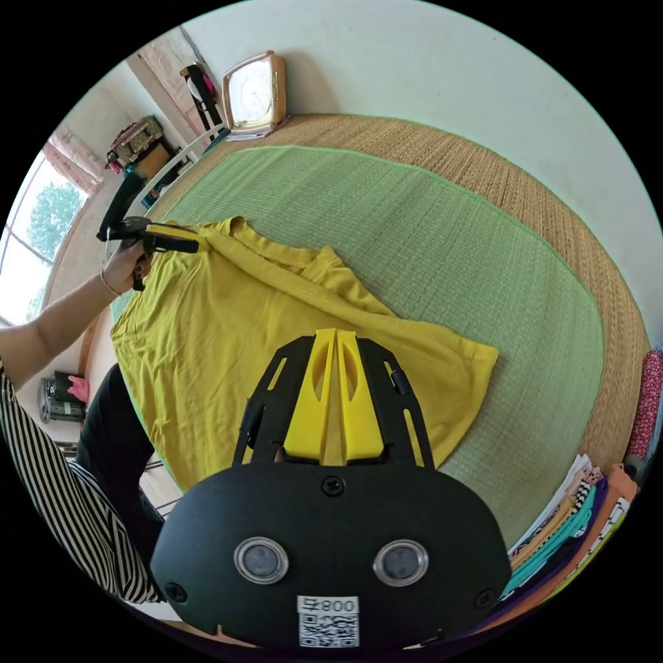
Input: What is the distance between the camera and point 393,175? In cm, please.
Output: 27.4 cm
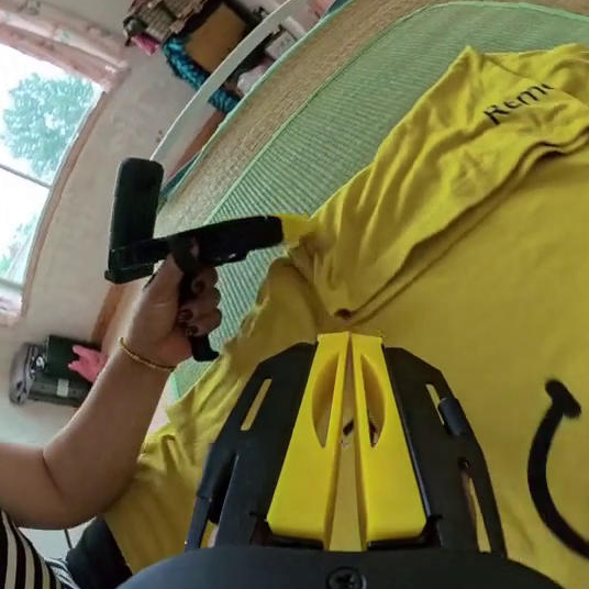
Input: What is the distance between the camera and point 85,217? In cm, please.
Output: 249.2 cm
